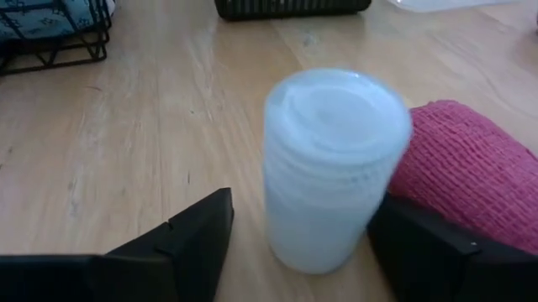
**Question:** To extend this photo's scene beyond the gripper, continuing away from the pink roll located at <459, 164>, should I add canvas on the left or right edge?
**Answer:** left

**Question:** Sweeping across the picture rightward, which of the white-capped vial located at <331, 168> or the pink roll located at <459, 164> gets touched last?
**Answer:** the pink roll

